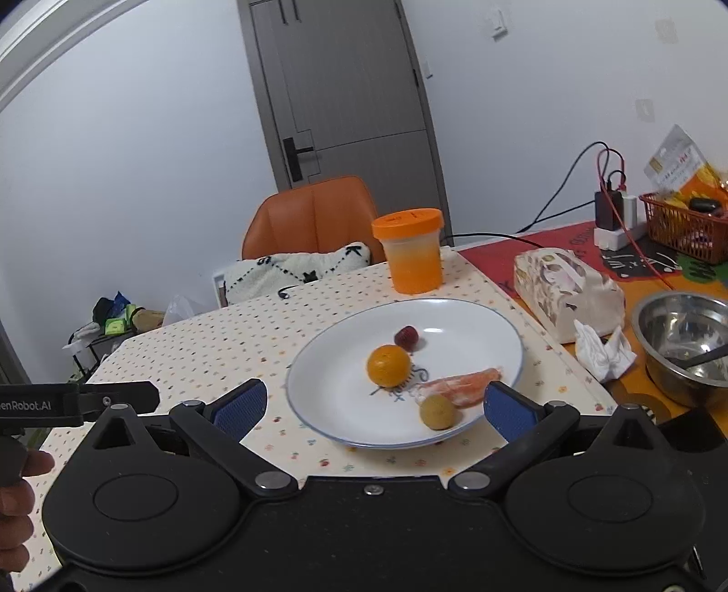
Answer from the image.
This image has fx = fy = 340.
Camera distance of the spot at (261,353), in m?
Around 0.420 m.
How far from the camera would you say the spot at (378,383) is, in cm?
Around 29.5 cm.
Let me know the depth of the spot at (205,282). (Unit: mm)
That's 1747 mm.
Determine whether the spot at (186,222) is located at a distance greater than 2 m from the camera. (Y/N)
N
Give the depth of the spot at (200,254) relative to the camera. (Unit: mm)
The spot at (200,254) sits about 1689 mm away.
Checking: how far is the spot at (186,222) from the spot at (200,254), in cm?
That's roughly 19.8 cm.
